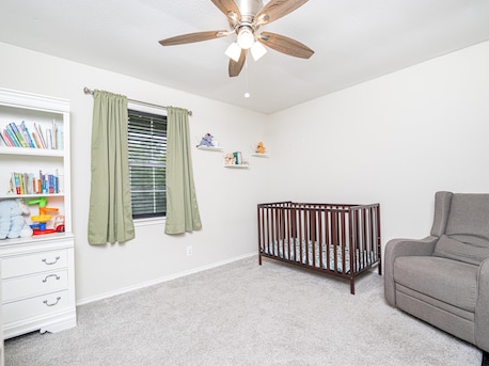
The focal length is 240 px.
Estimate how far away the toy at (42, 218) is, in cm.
214.6
